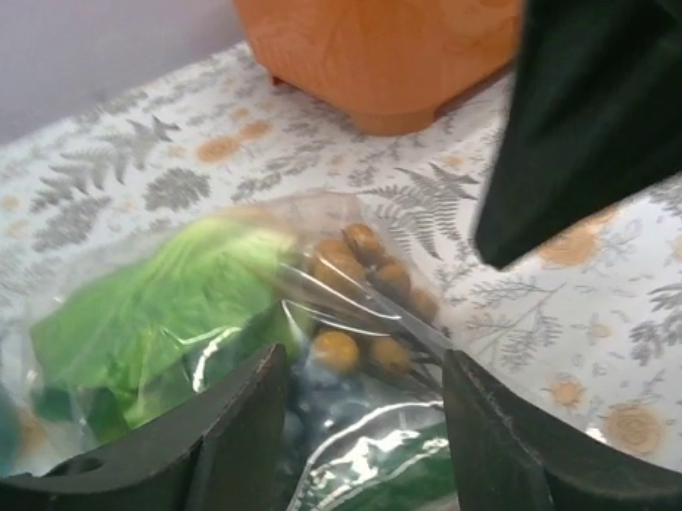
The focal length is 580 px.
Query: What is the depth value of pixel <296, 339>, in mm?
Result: about 266 millimetres
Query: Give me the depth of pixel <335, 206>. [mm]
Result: about 448 millimetres
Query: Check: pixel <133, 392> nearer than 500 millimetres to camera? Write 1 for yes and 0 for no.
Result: 1
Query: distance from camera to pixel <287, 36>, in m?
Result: about 0.497 metres
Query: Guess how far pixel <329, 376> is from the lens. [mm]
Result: about 262 millimetres
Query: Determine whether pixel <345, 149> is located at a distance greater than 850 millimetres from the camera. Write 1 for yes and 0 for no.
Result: 0
